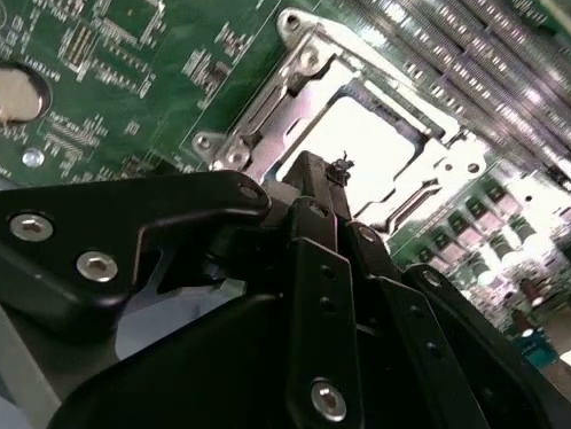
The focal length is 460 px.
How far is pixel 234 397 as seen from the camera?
0.214 feet

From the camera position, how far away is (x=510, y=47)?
0.157 meters

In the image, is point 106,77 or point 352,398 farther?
point 106,77

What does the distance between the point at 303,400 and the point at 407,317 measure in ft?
0.119

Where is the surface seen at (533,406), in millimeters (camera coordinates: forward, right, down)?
(87, 47, 37)

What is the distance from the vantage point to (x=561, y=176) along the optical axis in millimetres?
184

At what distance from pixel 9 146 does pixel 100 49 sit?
0.189 ft

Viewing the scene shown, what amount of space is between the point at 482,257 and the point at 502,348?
0.120 m

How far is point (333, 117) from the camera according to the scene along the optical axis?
0.541 ft

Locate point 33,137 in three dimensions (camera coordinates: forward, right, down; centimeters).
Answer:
(17.6, -9.9, -3.0)

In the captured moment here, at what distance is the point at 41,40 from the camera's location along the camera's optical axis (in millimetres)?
155

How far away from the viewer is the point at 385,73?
161 mm

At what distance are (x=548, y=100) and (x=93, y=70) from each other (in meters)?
0.168

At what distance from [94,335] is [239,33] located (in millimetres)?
119

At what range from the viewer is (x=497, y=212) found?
0.197 m

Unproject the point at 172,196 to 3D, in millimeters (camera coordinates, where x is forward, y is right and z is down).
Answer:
(96, -24, -4)

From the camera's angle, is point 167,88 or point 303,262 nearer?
point 303,262

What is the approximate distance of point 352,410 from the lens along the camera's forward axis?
2.51 inches

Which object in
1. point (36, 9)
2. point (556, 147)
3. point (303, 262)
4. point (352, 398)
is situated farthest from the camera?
point (556, 147)

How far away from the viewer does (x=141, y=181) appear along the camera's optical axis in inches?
3.75

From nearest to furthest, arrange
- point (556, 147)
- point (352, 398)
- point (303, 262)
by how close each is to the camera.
1. point (352, 398)
2. point (303, 262)
3. point (556, 147)
